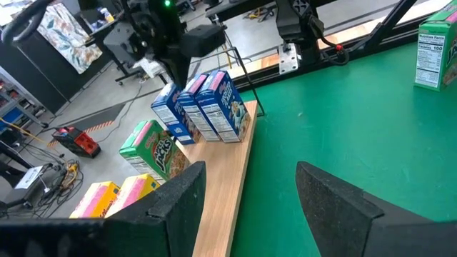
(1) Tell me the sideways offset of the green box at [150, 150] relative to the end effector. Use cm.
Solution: left: 14.6cm
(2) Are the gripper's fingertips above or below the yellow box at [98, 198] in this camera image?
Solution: above
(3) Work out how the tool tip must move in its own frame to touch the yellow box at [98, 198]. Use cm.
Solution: left: 18.6cm / down: 13.4cm / forward: 15.9cm
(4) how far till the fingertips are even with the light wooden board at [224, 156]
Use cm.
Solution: 30.5cm
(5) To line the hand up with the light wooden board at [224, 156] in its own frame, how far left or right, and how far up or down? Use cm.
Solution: left: 2.3cm / down: 14.4cm
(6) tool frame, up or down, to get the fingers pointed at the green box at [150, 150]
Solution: down
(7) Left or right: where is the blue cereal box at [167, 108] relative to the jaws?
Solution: left
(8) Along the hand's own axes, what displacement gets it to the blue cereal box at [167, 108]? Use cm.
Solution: left: 13.4cm / down: 5.7cm / forward: 34.1cm
